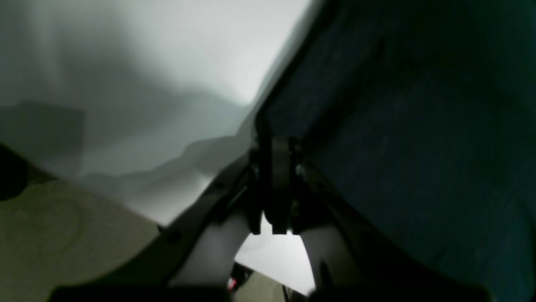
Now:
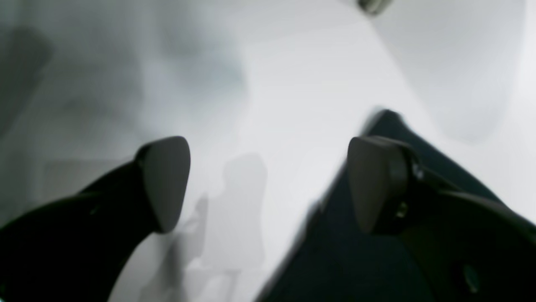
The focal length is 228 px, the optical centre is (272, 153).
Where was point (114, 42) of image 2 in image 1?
out of view
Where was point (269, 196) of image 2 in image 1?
out of view
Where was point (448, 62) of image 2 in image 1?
out of view
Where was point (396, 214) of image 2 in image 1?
on the gripper
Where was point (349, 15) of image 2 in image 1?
out of view
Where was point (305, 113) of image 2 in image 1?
out of view
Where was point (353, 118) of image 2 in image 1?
out of view
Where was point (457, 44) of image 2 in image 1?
out of view
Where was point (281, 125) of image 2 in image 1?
out of view
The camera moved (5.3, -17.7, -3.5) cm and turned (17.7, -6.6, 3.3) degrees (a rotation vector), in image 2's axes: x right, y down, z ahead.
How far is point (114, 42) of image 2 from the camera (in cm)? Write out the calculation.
In image 1: out of view, so can't triangulate
Estimated depth ~ 21.8 cm
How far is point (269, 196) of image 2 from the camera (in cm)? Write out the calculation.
In image 1: out of view, so can't triangulate
Estimated depth ~ 20.5 cm
